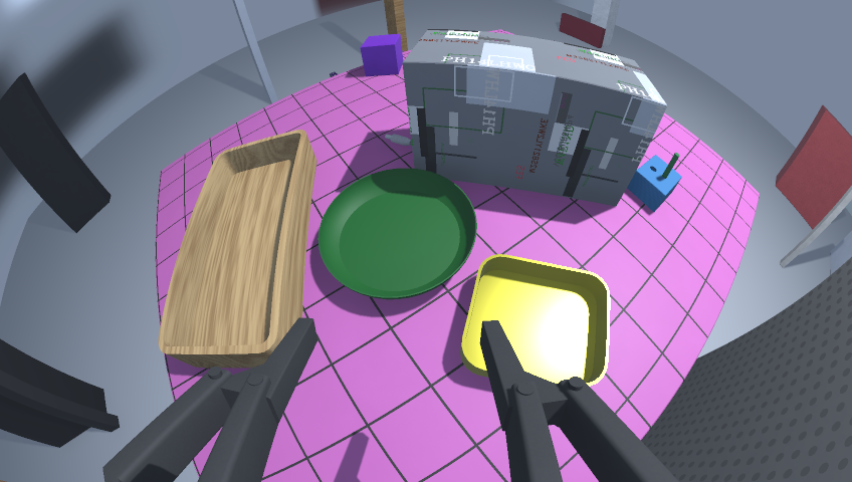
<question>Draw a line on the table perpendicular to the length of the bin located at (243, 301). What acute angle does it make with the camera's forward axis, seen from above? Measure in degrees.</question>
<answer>about 82°</answer>
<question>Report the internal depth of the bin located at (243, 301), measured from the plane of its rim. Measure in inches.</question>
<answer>about 1.5 inches</answer>
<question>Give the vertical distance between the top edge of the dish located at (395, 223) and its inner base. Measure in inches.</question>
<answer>about 0.8 inches</answer>
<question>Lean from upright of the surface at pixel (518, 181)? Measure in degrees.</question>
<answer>about 0°</answer>
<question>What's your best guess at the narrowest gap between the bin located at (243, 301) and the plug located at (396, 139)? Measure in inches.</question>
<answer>about 3.7 inches</answer>
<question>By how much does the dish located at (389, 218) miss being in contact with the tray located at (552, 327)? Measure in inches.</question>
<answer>about 0.5 inches</answer>
